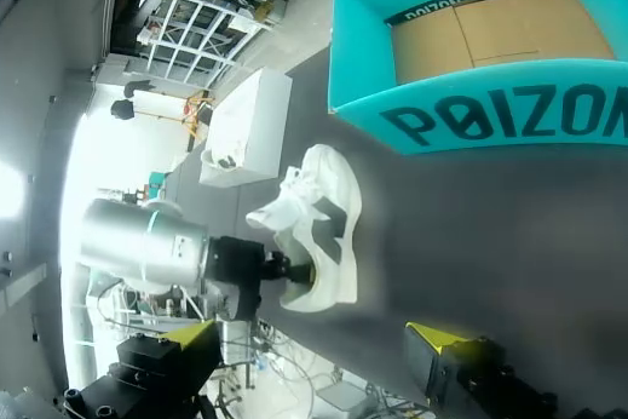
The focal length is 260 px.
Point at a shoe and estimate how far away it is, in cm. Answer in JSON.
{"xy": [314, 216], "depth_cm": 39.1}
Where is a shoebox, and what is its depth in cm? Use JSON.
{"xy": [470, 44], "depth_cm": 25.1}
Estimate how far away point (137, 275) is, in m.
0.274
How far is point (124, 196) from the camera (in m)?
1.419
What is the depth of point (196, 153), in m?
1.328
